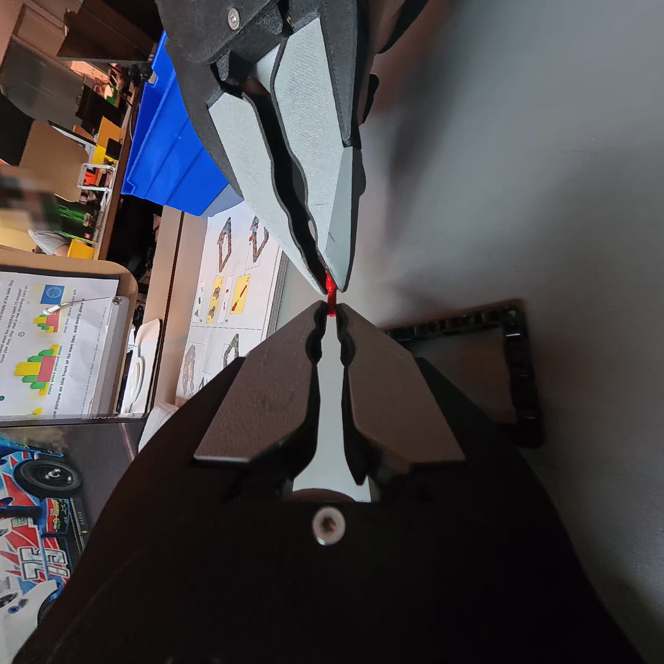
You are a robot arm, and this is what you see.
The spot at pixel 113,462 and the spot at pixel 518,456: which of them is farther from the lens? The spot at pixel 113,462
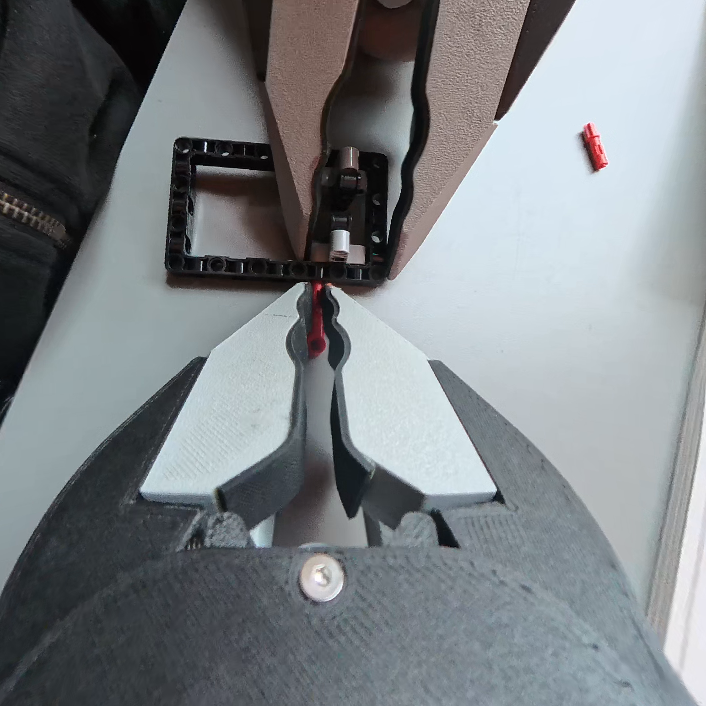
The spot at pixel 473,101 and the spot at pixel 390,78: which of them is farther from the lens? The spot at pixel 390,78
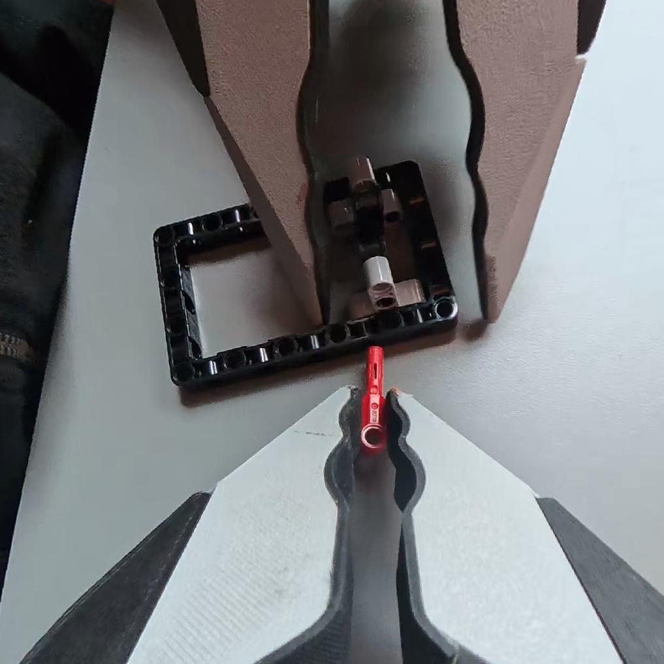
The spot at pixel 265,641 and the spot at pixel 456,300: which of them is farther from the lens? The spot at pixel 456,300
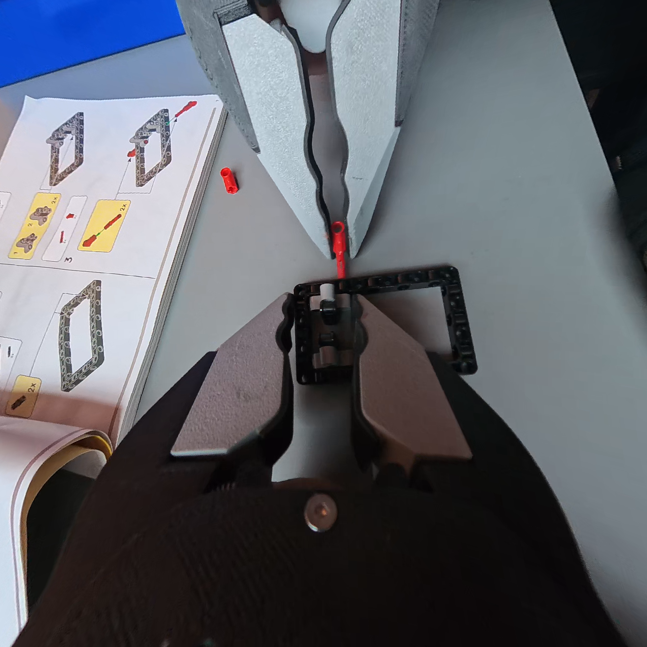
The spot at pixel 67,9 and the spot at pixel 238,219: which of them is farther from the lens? The spot at pixel 67,9
